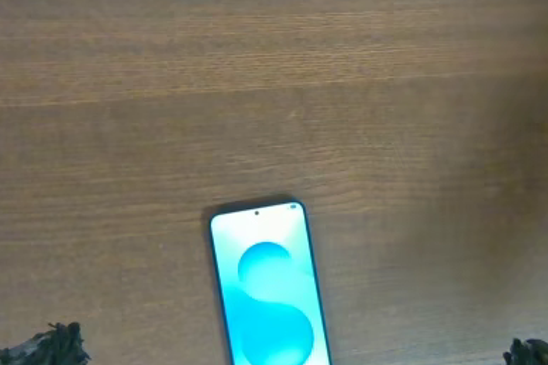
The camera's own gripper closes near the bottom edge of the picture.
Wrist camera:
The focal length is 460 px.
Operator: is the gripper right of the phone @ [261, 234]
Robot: Yep
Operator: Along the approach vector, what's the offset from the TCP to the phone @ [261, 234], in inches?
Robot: 9.2 in
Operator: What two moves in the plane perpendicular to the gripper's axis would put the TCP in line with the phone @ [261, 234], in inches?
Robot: Left 1.3 in, down 4.3 in
